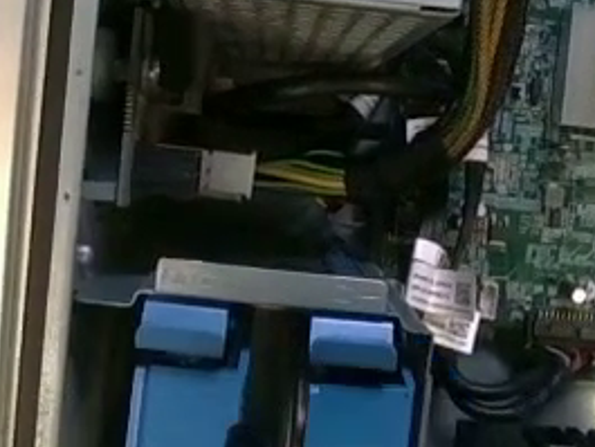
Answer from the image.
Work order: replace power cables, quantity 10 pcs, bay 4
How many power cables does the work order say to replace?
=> 10 pcs
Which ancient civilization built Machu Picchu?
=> The Inca civilization built Machu Picchu in the 15th century.
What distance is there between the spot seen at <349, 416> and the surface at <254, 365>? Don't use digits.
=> twenty-five millimetres
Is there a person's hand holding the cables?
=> No, there is no hand on the cables.
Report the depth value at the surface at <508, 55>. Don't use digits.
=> two hundred twenty-eight millimetres
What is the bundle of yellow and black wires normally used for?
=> Carrying electrical power
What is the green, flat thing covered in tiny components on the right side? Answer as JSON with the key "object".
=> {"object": "circuit board"}
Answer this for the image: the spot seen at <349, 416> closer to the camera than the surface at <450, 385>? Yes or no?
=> yes
